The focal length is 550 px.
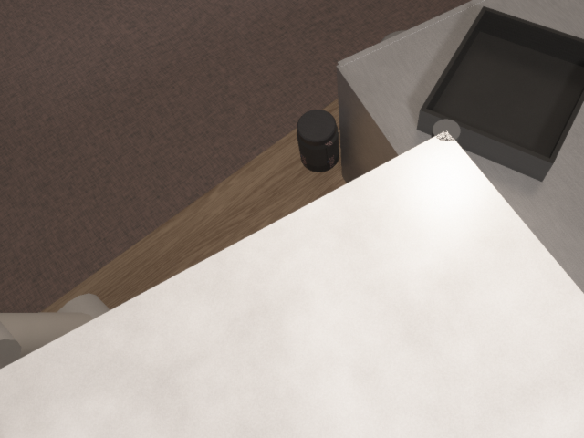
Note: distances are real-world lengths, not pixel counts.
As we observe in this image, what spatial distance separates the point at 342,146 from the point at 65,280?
1.26 metres

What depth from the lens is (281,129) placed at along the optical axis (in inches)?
74.58

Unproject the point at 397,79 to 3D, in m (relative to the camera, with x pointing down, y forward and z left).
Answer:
(-0.162, 0.641, -0.123)

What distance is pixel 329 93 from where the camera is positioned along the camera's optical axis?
1.94 metres

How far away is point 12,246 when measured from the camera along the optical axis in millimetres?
1809

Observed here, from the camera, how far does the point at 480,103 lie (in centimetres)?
61.1

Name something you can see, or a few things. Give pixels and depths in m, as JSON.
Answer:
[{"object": "jar", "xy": [318, 140], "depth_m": 0.822}, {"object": "tray", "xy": [510, 91], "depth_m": 0.614}]

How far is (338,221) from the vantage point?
0.29 m

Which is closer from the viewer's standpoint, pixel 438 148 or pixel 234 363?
pixel 234 363

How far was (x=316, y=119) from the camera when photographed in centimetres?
83.8

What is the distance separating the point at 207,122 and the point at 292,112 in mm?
301

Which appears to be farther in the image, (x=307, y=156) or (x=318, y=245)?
(x=307, y=156)

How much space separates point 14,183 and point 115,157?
1.194ft

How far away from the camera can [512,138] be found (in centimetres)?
58.8

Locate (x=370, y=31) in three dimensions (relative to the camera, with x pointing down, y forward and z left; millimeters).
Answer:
(-694, 2039, -289)

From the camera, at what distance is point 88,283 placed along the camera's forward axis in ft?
2.84

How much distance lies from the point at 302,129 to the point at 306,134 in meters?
0.01

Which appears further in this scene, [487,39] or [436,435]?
[487,39]
